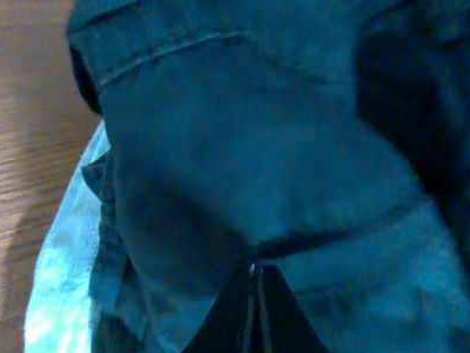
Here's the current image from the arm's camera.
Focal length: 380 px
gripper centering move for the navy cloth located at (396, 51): 6.2 centimetres to the right; 3.9 centimetres up
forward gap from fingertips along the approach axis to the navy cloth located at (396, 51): 9.6 centimetres
